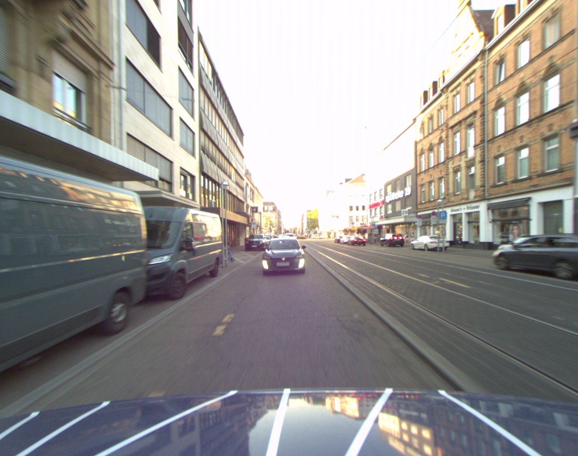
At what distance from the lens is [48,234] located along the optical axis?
3.42 meters

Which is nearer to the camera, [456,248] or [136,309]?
[136,309]

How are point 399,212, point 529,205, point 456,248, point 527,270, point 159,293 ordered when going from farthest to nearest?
point 399,212, point 456,248, point 529,205, point 527,270, point 159,293

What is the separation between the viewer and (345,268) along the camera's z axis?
538 inches

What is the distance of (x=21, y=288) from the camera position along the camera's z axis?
3000 mm

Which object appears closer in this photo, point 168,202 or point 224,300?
point 224,300

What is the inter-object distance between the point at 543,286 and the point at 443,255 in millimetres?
14405

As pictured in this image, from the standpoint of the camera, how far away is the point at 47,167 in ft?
27.1

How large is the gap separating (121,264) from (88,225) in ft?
3.30

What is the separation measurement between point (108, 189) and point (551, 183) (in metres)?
24.4

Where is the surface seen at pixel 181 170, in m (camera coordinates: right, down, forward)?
(-6.95, -3.68, 19.53)

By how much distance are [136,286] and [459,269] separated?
12.3 meters

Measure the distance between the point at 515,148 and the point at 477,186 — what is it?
467 centimetres

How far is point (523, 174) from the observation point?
21752 millimetres

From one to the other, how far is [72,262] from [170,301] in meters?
3.63

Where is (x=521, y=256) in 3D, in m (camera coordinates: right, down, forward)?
(8.56, 1.08, 11.13)

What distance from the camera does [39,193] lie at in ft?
11.0

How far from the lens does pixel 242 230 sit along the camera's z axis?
46367 millimetres

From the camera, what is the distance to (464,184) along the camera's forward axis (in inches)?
1104

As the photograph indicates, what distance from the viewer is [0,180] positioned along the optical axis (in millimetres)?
2906

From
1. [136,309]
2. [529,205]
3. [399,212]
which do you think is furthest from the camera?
[399,212]

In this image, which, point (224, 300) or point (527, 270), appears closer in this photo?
point (224, 300)

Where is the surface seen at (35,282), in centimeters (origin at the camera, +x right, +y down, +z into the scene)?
(-271, 58, 317)
